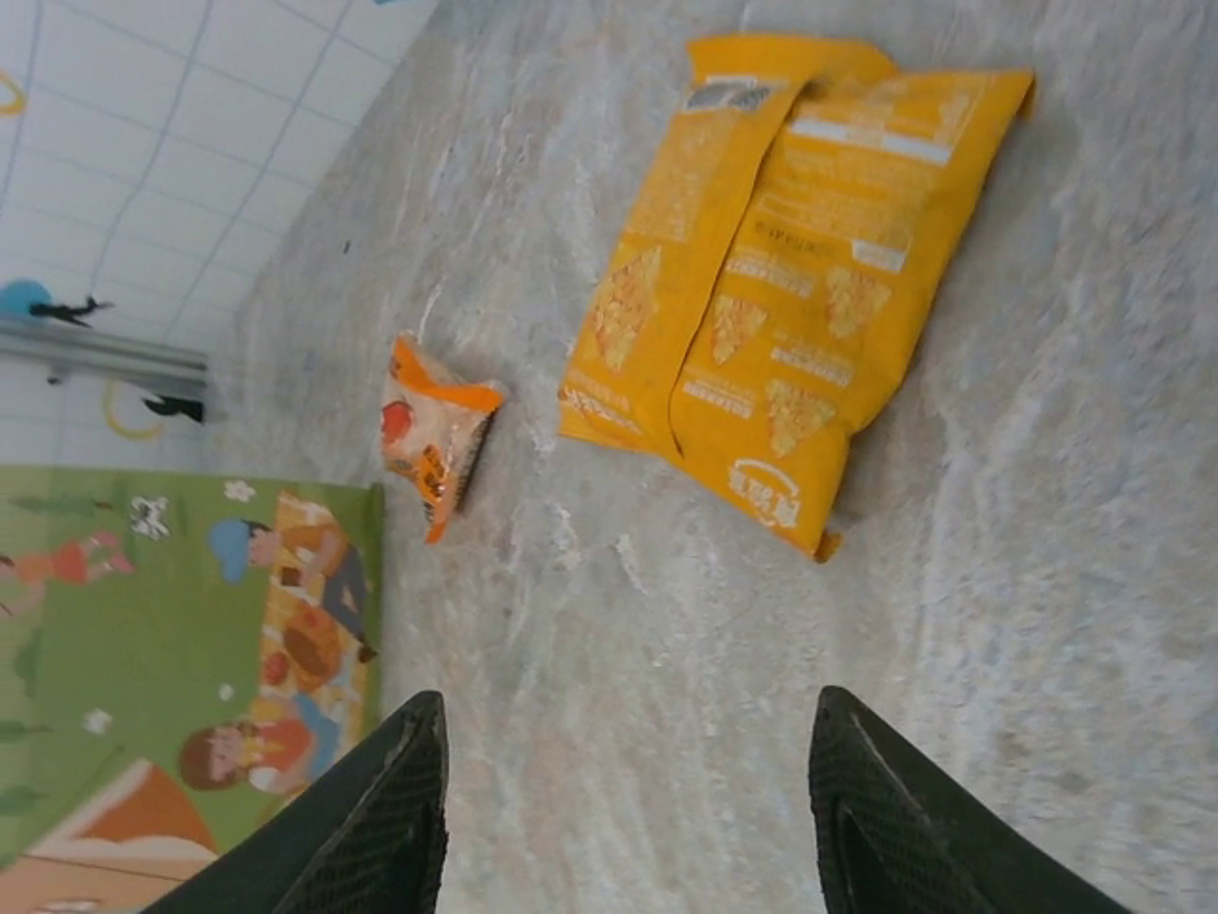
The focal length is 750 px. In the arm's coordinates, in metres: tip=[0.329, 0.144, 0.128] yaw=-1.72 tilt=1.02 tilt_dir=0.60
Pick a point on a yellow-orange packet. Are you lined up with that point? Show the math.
Yellow-orange packet: at (800, 286)
Spot straight below the gripper: (1007, 681)
Error right in the picture ≈ -0.034 m
Error up in the picture ≈ 0.102 m
Picture right, in the arm's axes = (cos(yaw), sin(yaw)) = (cos(-1.72), sin(-1.72)) = (-0.149, -0.989)
Picture up, in the arm's axes = (-sin(yaw), cos(yaw)) = (0.989, -0.149)
Move = error right · picture right + error up · picture up = -0.034 · (-0.149, -0.989) + 0.102 · (0.989, -0.149) = (0.106, 0.018) m
Goal = tip + move = (0.329, 0.144) + (0.106, 0.018) = (0.435, 0.162) m
Length of the move = √(0.106² + 0.018²) = 0.108 m
Lined up (within 0.02 m)? 0.108 ≥ 0.02, so no
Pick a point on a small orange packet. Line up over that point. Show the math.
Small orange packet: at (434, 435)
Spot straight below the gripper: (1007, 681)
Error right in the picture ≈ -0.238 m
Error up in the picture ≈ 0.100 m
Picture right, in the arm's axes = (cos(yaw), sin(yaw)) = (cos(-1.72), sin(-1.72)) = (-0.149, -0.989)
Picture up, in the arm's axes = (-sin(yaw), cos(yaw)) = (0.989, -0.149)
Move = error right · picture right + error up · picture up = -0.238 · (-0.149, -0.989) + 0.100 · (0.989, -0.149) = (0.134, 0.220) m
Goal = tip + move = (0.329, 0.144) + (0.134, 0.220) = (0.463, 0.364) m
Length of the move = √(0.134² + 0.220²) = 0.258 m
Lined up already (within 0.02 m)? 0.258 ≥ 0.02, so no
